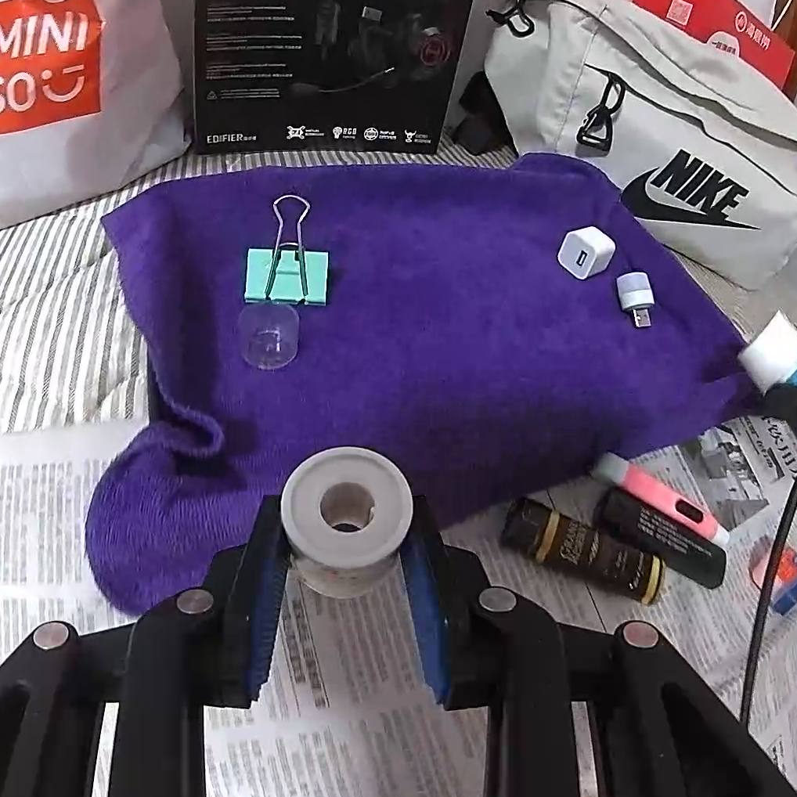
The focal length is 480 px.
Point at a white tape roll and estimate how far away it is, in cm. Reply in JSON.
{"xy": [348, 499], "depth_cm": 11.1}
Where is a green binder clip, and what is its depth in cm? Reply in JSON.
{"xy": [287, 272], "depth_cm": 23.7}
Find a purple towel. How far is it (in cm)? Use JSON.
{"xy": [457, 354], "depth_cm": 23.4}
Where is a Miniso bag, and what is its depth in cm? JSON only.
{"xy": [35, 92], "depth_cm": 19.6}
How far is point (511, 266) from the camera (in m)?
0.286
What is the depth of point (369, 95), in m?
0.334
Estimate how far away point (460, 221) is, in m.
0.306
